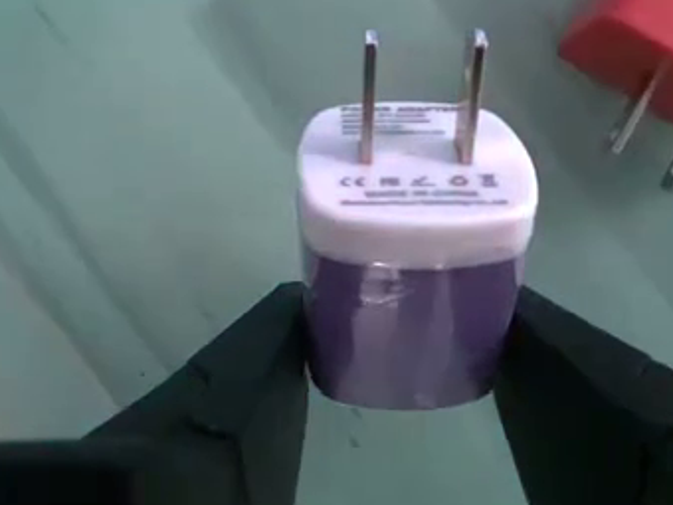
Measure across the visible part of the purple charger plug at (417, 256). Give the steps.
True span ≈ 4.1 cm
Edge pixels: (417, 103), (417, 408)
Apparent span = 408 − 103 = 305 px
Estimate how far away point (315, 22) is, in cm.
13.5
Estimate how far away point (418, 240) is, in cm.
7.2
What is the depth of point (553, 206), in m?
0.135
